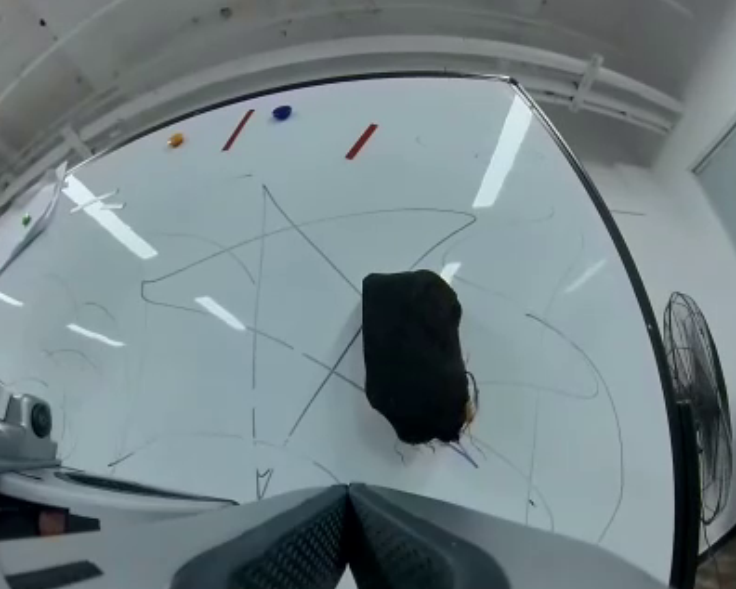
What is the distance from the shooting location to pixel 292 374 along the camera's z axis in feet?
0.74

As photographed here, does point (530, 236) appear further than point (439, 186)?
No

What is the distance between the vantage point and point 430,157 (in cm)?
33.8

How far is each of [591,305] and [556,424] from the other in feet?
0.43

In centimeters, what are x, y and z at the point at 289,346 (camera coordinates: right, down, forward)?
(-6.9, 4.5, 23.6)

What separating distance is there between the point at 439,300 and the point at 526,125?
367 mm

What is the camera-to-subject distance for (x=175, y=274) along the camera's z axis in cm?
27.5

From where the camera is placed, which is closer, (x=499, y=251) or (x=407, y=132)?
(x=499, y=251)

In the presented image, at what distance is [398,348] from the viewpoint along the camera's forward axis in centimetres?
19.2

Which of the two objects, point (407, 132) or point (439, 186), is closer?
point (439, 186)

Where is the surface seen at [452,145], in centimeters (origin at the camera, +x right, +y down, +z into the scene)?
(10.9, -19.4, 34.9)

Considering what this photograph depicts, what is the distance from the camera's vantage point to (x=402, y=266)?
0.27m

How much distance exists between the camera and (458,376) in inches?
7.29

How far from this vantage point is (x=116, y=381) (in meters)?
0.22

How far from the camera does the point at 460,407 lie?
0.17m

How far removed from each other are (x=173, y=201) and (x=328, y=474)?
0.38m

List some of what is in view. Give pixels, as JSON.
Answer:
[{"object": "standing fan", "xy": [686, 411]}]

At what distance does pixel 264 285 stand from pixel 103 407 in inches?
8.89
